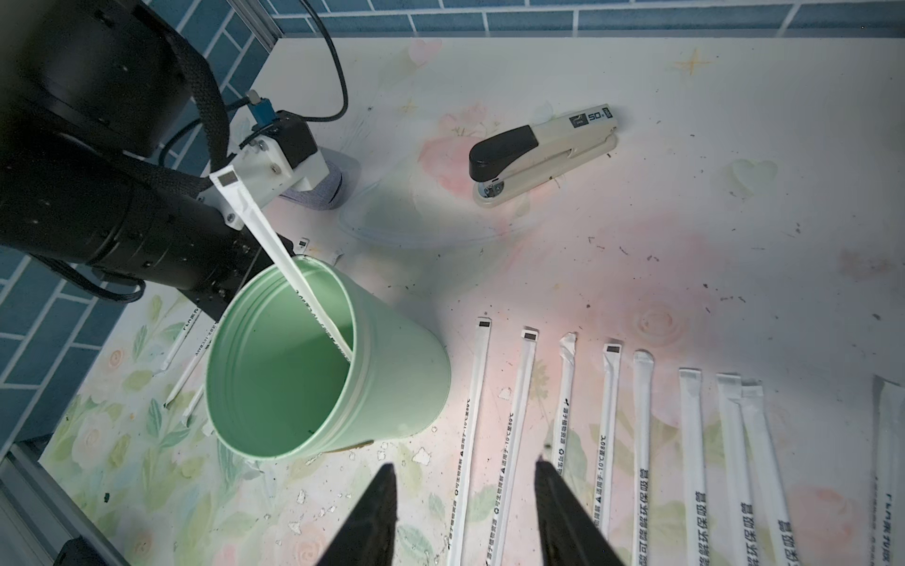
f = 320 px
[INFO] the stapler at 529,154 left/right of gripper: right
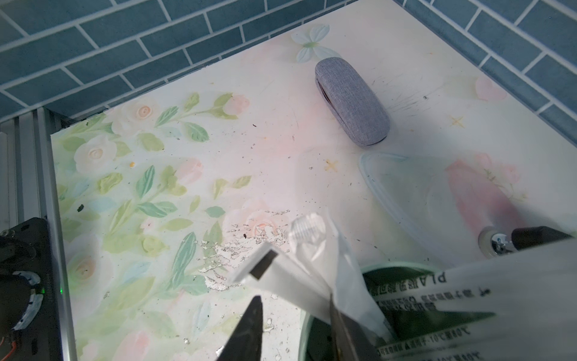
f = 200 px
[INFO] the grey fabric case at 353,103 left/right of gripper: right
